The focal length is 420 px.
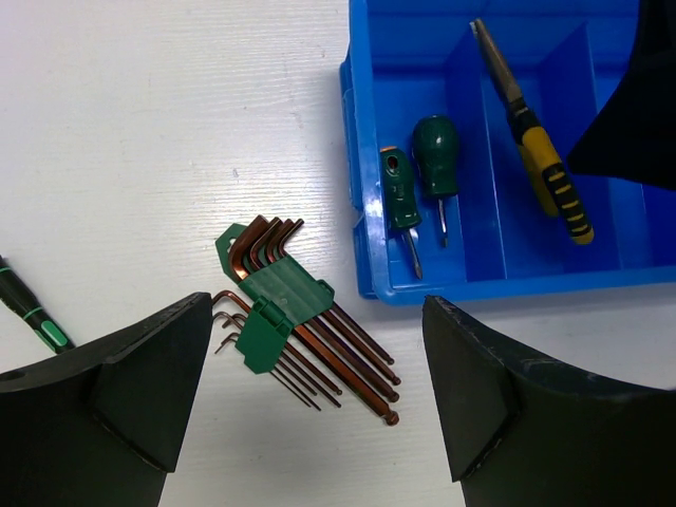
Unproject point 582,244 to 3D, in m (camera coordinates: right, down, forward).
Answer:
(0.174, -0.009, 0.284)

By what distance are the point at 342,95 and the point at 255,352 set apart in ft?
0.679

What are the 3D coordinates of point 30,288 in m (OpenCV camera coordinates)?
(-0.212, 0.022, 0.290)

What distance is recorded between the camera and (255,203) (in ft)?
1.031

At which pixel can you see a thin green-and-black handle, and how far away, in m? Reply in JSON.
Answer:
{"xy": [26, 311], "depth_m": 0.279}

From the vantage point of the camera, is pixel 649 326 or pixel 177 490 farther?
pixel 649 326

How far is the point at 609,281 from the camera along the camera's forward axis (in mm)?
247

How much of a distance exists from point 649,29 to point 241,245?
0.248 meters

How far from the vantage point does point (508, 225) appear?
33.0cm

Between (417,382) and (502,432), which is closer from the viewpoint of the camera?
(502,432)

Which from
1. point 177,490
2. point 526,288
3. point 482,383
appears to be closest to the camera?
point 482,383

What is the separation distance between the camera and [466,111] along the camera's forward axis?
0.303 metres

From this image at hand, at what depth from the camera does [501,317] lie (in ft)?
1.069

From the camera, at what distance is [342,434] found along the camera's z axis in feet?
0.999

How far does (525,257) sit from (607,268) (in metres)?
0.058

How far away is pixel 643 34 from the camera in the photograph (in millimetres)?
173

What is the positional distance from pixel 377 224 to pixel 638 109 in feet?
0.454

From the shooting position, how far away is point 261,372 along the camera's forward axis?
0.983ft

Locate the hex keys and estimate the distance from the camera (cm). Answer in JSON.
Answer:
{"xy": [286, 306], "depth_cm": 29.7}
